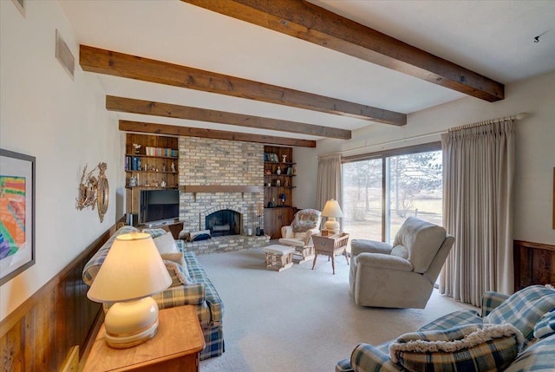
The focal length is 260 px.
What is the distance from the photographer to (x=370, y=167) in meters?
4.85

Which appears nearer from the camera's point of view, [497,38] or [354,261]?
[497,38]

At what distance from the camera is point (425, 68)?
2.17 metres

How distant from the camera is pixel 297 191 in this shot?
7016 mm

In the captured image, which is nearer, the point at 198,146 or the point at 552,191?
the point at 552,191

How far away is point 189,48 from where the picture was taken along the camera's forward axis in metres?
2.14

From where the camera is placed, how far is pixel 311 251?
505 centimetres

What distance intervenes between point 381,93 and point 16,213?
3.41m

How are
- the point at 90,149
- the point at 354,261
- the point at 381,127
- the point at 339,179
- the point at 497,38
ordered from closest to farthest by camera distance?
the point at 497,38
the point at 90,149
the point at 354,261
the point at 381,127
the point at 339,179

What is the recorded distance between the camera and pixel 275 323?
2658 millimetres

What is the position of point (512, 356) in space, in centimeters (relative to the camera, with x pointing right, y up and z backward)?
(93, -67, -101)

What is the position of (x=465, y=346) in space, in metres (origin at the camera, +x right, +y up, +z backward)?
(0.74, -0.63, -1.00)

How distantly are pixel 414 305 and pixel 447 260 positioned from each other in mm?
950

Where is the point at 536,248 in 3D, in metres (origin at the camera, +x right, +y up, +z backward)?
(2.68, -0.65, -2.65)

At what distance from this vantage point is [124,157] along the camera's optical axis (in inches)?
203

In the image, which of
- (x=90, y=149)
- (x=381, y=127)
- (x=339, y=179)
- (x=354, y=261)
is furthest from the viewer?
(x=339, y=179)

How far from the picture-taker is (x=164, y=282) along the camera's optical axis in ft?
4.90

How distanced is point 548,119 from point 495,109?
1.64 ft

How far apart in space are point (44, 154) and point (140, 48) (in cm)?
120

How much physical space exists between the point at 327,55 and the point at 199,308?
2.39m

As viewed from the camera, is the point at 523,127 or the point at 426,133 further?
the point at 426,133

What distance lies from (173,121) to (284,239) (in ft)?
9.94

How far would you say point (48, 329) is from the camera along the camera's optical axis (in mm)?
1544
